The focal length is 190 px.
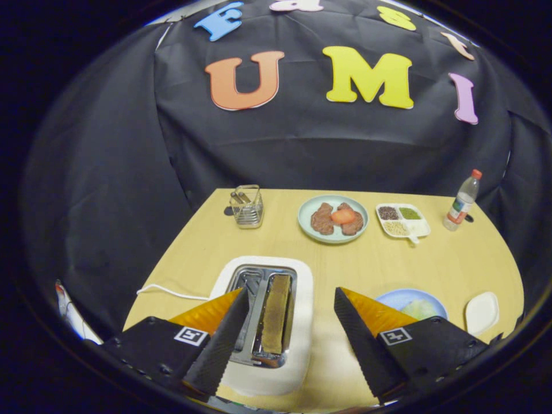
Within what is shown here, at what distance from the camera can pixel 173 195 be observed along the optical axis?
806mm

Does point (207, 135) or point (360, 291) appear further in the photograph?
point (207, 135)

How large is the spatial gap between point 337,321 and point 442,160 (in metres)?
0.860

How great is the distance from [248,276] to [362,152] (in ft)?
2.209

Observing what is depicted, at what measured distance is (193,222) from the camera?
57.0cm

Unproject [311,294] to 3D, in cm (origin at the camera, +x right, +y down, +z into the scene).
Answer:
(3.6, 10.6, 17.4)

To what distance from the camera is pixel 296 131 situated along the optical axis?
0.657 m

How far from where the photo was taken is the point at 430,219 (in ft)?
1.498

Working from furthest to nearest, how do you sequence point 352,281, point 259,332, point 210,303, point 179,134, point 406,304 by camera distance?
point 179,134, point 352,281, point 406,304, point 259,332, point 210,303

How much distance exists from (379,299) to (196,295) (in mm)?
379

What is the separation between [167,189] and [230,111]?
1.607 feet

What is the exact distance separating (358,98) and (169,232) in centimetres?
107.8

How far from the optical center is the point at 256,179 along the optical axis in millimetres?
797

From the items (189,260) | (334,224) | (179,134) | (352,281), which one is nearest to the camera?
(352,281)

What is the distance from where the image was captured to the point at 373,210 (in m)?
0.539

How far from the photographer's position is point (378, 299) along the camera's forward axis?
26.6 centimetres

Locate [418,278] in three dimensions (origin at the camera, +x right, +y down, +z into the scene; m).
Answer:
(0.320, 0.189, 0.295)

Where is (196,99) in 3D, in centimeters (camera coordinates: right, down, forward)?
(-35.6, -51.7, 59.7)

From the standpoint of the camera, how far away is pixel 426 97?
41.2cm

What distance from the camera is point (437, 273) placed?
0.288 meters

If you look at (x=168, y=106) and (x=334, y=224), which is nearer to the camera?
(x=334, y=224)

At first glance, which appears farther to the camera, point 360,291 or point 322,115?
point 322,115

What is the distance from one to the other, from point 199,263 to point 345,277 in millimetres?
349
